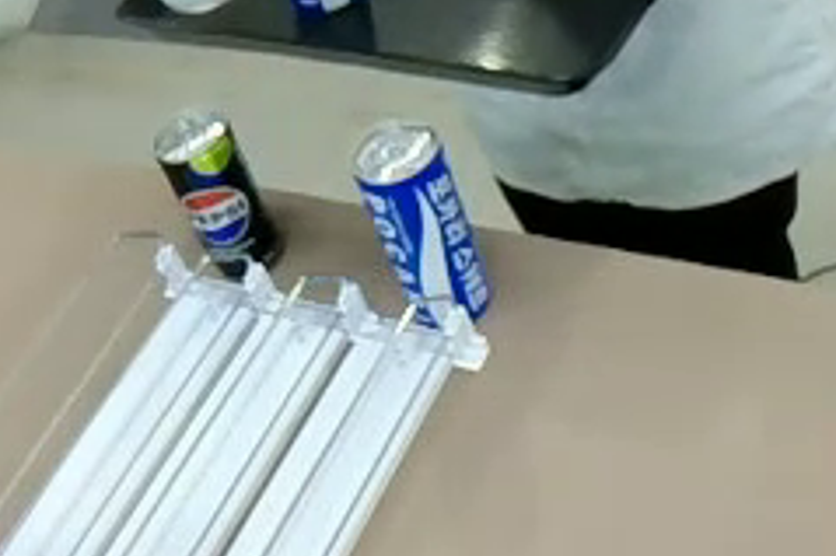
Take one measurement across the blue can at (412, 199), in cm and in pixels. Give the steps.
Physical span: about 11.2 cm
Edges: (385, 124), (449, 302)
Apparent span = sqrt((449 - 385)^2 + (302 - 124)^2) = 189 px
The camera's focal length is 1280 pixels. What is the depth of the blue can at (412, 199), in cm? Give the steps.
Distance = focal length * physical span / apparent span = 1280 * 11.2 / 189 = 75.9 cm
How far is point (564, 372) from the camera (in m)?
0.733
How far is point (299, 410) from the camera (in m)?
0.751
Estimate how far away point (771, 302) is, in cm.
72.9
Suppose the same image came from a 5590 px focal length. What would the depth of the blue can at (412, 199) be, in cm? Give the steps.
Distance = focal length * physical span / apparent span = 5590 * 11.2 / 189 = 331.3 cm
